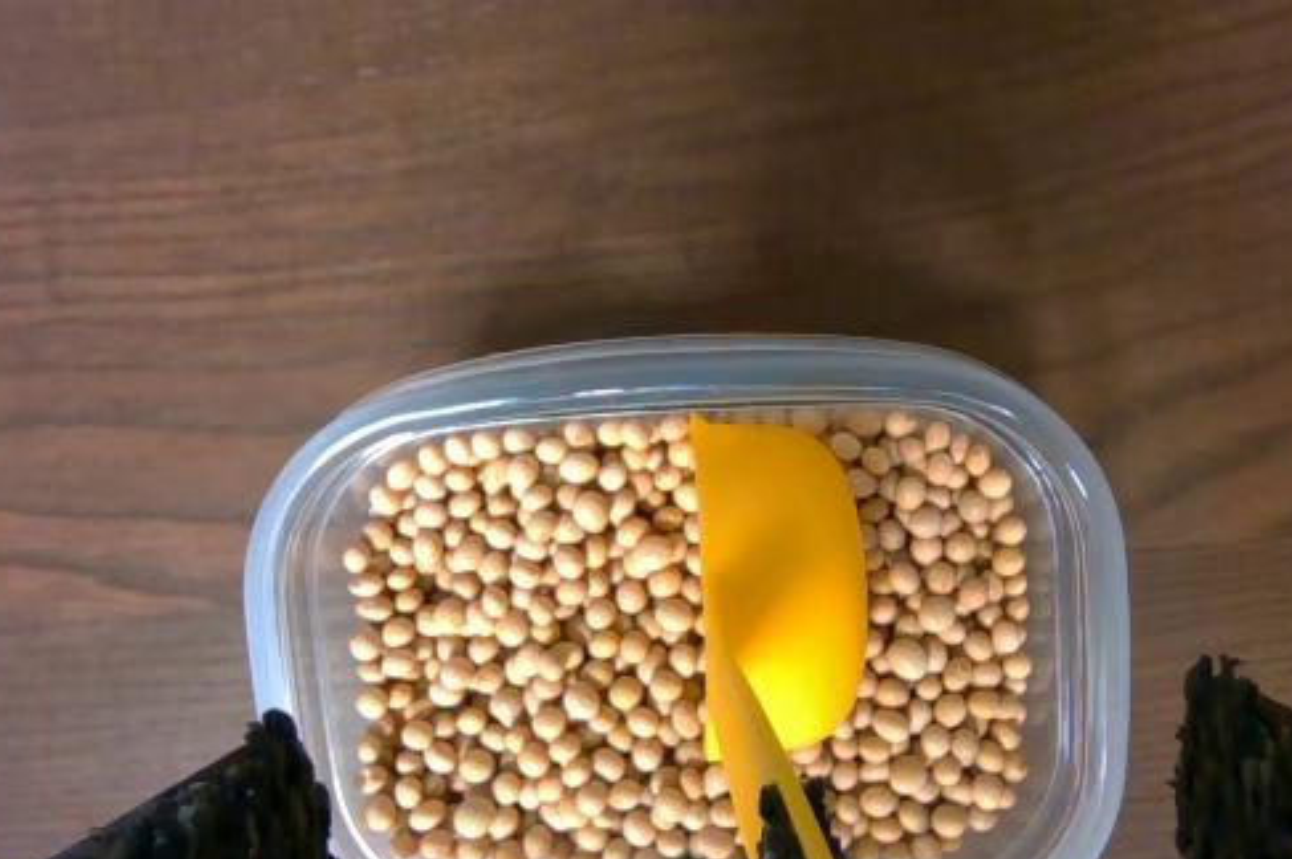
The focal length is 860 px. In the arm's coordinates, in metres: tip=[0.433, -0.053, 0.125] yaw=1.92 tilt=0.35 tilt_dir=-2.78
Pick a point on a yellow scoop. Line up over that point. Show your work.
Yellow scoop: at (778, 518)
Going straight down, the gripper lands at: (724, 671)
Offset right in the image ≈ 0.009 m
Offset up in the image ≈ 0.023 m
Image right, in the arm's axes = (cos(yaw), sin(yaw)) = (cos(1.92), sin(1.92)) = (-0.342, 0.940)
Image up, in the arm's axes = (-sin(yaw), cos(yaw)) = (-0.940, -0.342)
Move = offset right * image right + offset up * image up = 0.009 * (-0.342, 0.940) + 0.023 * (-0.940, -0.342) = (-0.025, 0.001) m
New position = tip + move = (0.433, -0.053) + (-0.025, 0.001) = (0.408, -0.052) m
Length of the move = sqrt((-0.025)^2 + 0.001^2) = 0.025 m
Lined up before the move (within 0.02 m)? 0.025 >= 0.02, so no
